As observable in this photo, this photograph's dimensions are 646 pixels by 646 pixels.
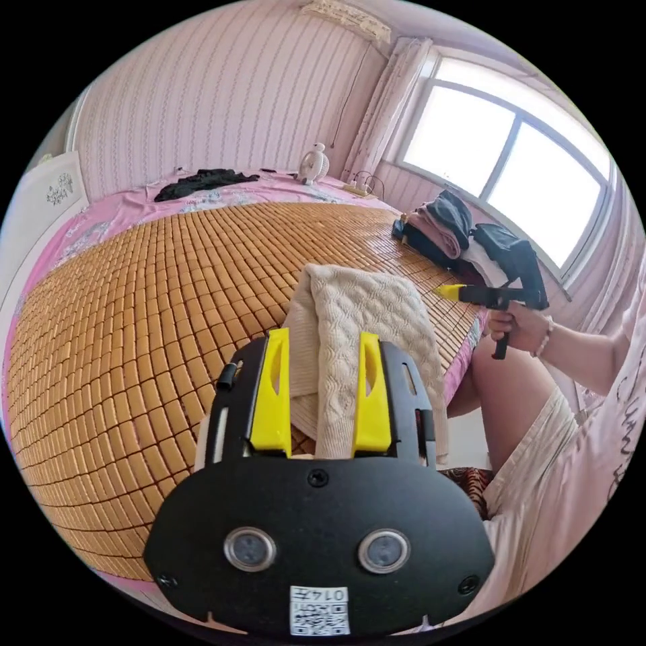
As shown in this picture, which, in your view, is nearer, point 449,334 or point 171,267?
point 171,267

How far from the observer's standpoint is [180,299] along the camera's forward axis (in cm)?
31.9

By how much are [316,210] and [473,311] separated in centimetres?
86.7

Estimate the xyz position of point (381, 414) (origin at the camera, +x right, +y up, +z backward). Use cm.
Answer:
(2.3, -3.4, -7.1)

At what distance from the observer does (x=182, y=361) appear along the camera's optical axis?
24.8cm

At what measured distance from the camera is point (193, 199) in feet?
2.25

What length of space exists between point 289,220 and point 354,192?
3.997ft

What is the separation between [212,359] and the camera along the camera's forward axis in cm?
26.8

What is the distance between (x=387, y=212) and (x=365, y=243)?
86.7 cm

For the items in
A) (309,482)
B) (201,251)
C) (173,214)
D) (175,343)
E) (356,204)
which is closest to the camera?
(309,482)

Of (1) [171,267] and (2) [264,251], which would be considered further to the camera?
(2) [264,251]

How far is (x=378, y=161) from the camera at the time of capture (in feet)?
5.82

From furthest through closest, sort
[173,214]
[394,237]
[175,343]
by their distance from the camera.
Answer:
1. [394,237]
2. [173,214]
3. [175,343]

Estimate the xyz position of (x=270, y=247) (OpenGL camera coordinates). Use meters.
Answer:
(-0.160, 0.244, -0.520)

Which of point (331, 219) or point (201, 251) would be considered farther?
point (331, 219)

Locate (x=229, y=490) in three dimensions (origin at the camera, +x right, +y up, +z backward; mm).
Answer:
(-28, -47, -39)

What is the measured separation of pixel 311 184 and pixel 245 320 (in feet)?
4.82

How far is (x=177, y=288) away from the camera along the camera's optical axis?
0.34m

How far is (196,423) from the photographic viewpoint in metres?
0.20

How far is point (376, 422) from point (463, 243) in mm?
982

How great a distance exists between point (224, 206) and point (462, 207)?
124.4cm

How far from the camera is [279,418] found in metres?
0.07

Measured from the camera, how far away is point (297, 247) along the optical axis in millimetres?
558
